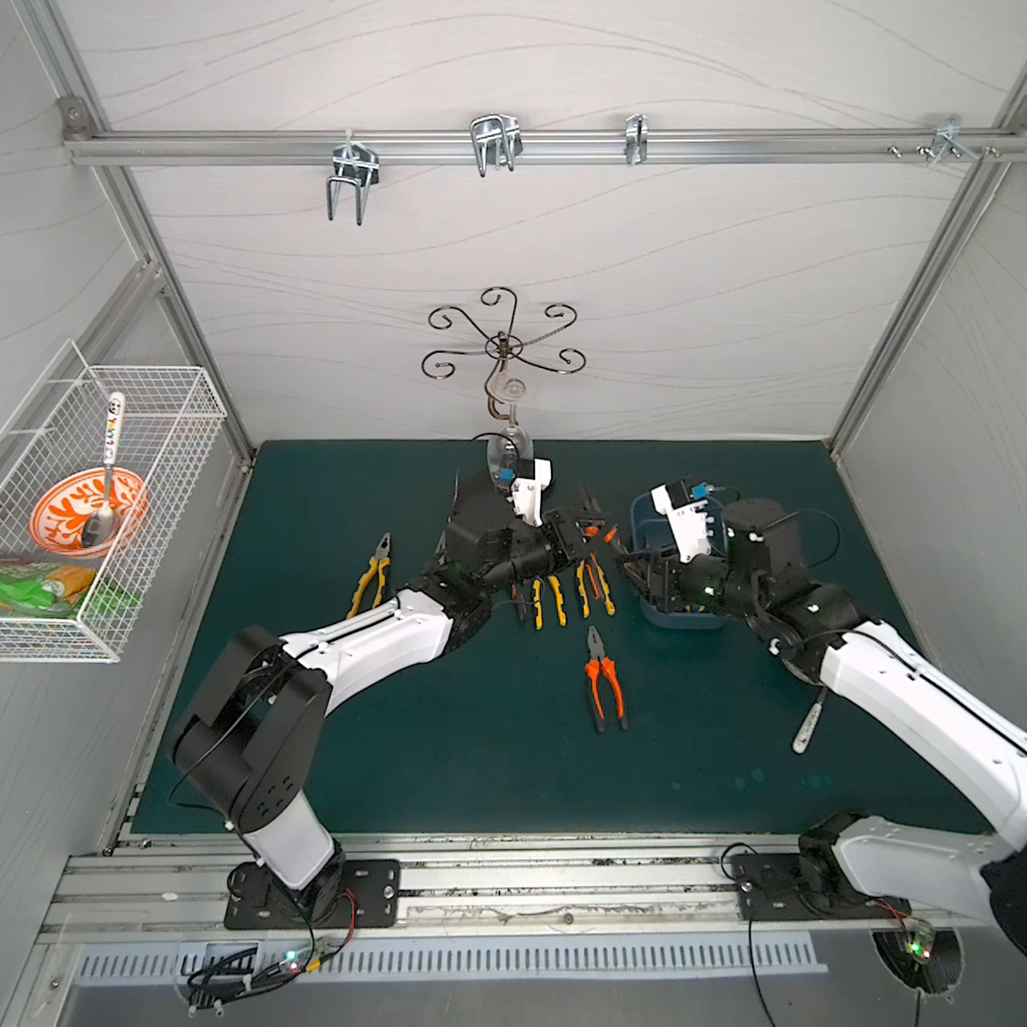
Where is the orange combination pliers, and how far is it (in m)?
(597, 662), 0.931 m
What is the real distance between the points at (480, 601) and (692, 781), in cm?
41.7
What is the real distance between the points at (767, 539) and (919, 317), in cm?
70.6
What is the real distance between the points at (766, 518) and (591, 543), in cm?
22.3
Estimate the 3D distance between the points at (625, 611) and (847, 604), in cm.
45.1
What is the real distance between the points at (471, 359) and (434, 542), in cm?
32.6
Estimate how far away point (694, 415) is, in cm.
123.3
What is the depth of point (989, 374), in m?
0.893
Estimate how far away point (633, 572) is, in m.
0.755
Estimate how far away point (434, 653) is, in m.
0.632
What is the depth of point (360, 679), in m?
0.538
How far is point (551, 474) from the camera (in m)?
0.781
